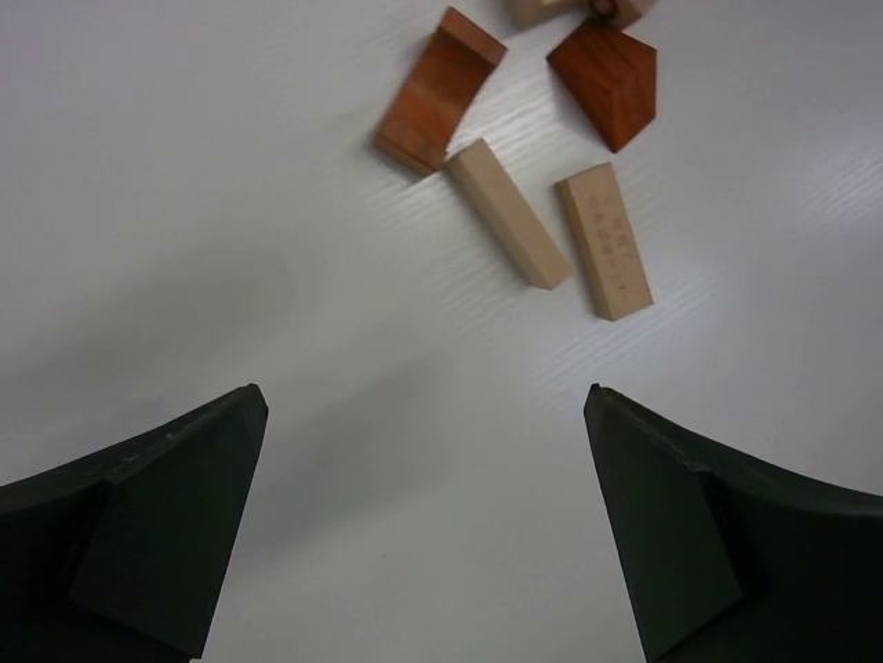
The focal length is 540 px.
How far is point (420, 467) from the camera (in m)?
0.28
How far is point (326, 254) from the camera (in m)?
0.25
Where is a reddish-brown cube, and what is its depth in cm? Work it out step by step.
Pixel: (607, 80)
Edges: (580, 27), (649, 123)
Size in the image = sqrt((649 - 580)^2 + (123 - 27)^2) = 118 px
Physical size ≈ 5.6 cm
Distance = focal length * physical size / size in the image = 540 * 5.6 / 118 = 25.6 cm
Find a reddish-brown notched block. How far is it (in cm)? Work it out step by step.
Pixel: (439, 89)
Edges: (400, 163), (477, 27)
Size in the image = sqrt((477 - 400)^2 + (163 - 27)^2) = 156 px
Physical size ≈ 6.2 cm
Distance = focal length * physical size / size in the image = 540 * 6.2 / 156 = 21.5 cm
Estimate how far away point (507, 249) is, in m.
0.26
